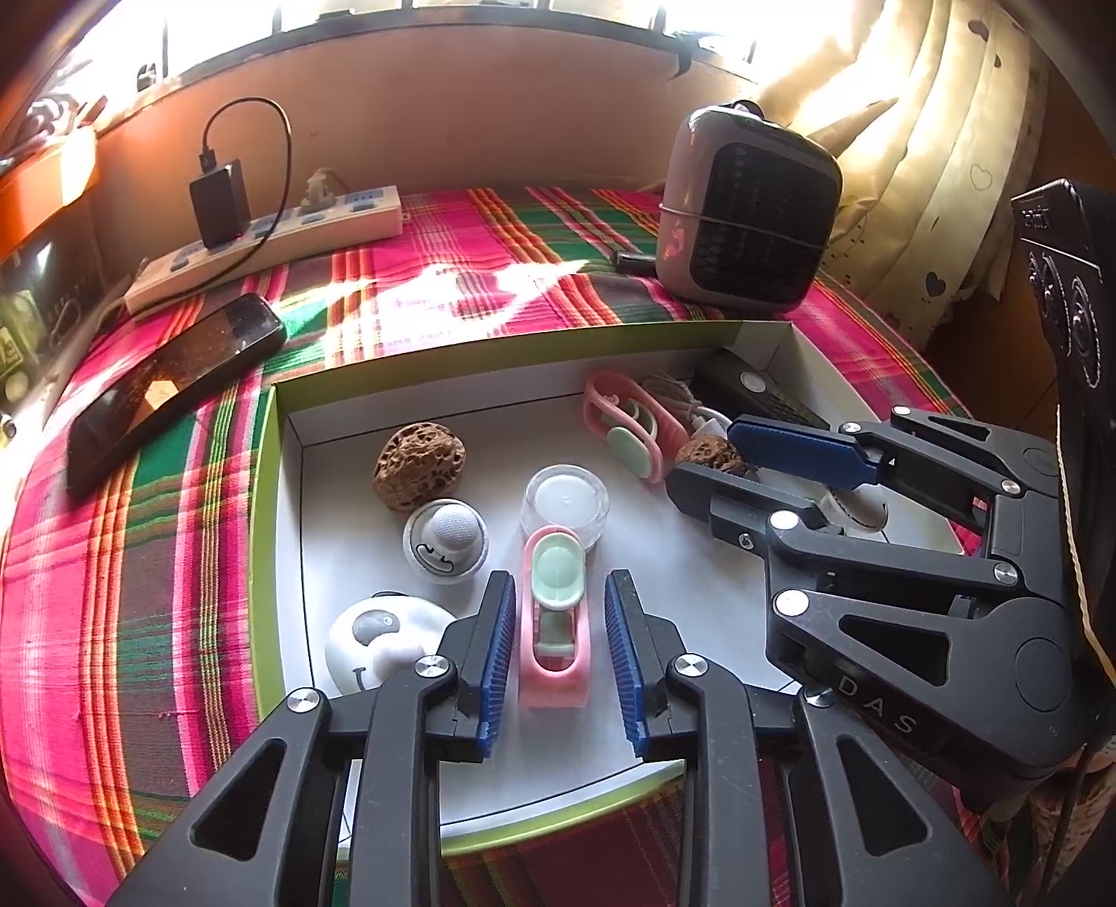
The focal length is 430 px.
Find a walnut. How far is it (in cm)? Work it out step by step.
Pixel: (420, 464)
Endpoints: (383, 500), (451, 432)
Apparent size = sqrt((451 - 383)^2 + (500 - 432)^2) = 96 px
True size: about 3.0 cm
Distance from the camera = focal length * true size / apparent size = 430 * 3.0 / 96 = 13.4 cm
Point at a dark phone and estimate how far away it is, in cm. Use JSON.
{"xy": [230, 341], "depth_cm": 17.3}
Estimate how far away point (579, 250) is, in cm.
28.8
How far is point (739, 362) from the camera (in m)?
0.180
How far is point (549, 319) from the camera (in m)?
0.221
